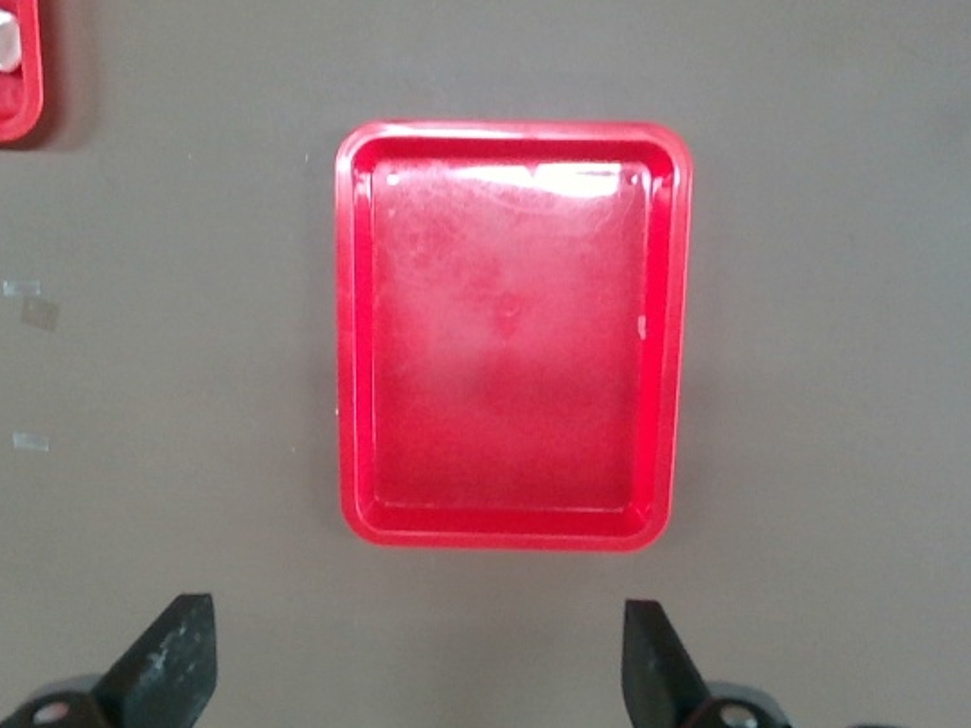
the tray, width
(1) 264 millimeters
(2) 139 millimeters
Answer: (1)
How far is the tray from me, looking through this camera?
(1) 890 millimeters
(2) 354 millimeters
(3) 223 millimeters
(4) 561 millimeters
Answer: (4)
